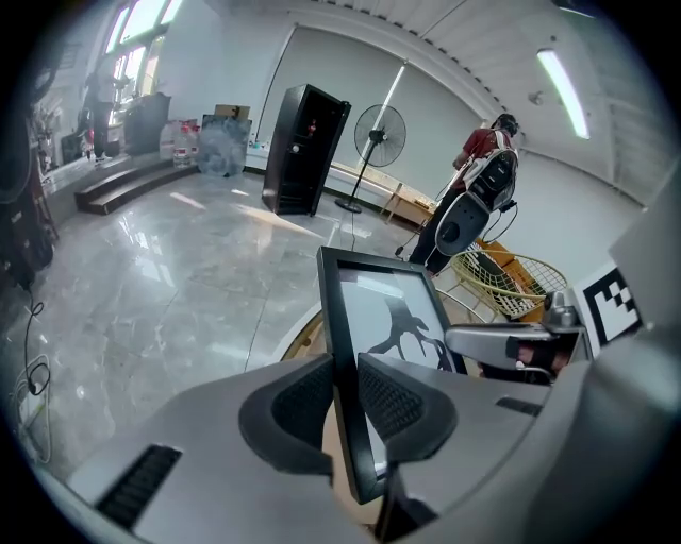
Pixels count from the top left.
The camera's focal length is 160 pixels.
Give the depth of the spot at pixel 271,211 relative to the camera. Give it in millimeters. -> It's 1316 millimeters away.
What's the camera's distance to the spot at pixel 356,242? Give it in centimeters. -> The spot at pixel 356,242 sits about 145.4 centimeters away.
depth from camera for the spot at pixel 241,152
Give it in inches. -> It's roughly 67.0 inches from the lens.
